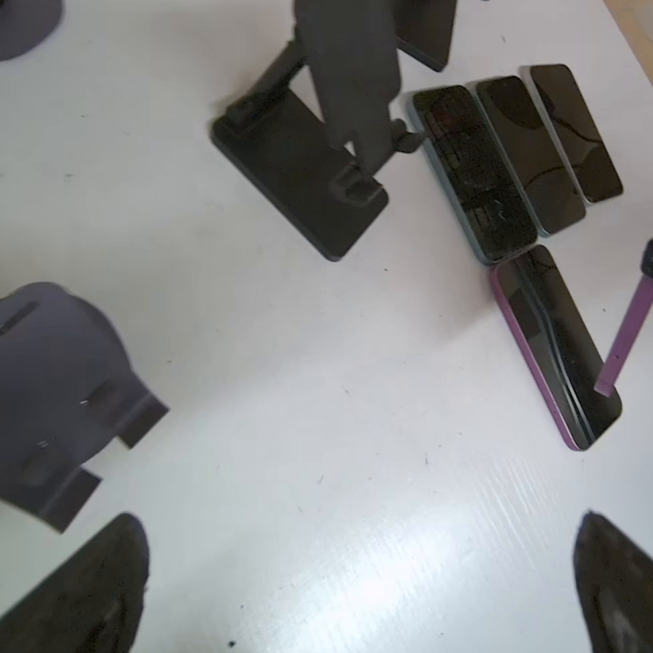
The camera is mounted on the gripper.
Would shoving the flat purple phone rightward bring it closer to the middle of the picture?

no

If I crop the image to keep only what lies left of the gripper, will the flat purple phone still be in the crop?

no

